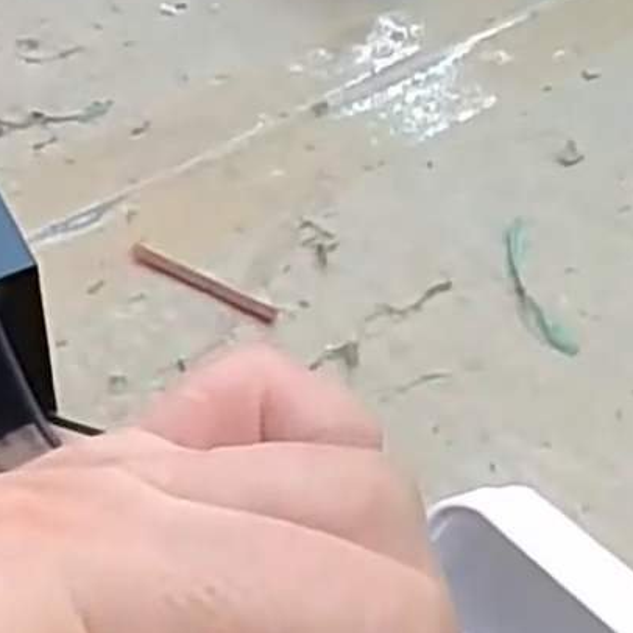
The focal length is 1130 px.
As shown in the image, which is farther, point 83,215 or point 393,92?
point 393,92

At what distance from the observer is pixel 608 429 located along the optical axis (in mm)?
241

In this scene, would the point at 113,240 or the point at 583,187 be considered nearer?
the point at 113,240

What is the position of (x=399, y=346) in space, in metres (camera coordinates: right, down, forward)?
(0.018, 0.006, 0.248)

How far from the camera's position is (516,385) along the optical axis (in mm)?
244

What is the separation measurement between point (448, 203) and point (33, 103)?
4.18 inches

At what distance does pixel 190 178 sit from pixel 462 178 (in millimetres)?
67

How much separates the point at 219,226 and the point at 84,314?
0.038 metres

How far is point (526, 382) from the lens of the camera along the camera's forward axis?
24.6 centimetres

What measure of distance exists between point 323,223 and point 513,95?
7.1cm

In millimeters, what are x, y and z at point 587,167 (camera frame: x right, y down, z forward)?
(68, -38, 288)

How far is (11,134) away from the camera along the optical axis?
0.271m

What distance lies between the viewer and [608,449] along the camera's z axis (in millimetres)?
237

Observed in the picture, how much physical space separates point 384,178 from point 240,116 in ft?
0.131

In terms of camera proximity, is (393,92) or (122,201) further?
(393,92)

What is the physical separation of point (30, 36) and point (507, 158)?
0.423ft

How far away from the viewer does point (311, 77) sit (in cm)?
29.1

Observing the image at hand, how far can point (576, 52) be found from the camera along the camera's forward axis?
0.316m

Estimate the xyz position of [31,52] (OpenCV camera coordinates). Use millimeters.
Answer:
(-75, -70, 290)

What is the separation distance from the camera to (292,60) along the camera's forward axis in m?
0.298

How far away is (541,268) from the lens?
266 mm
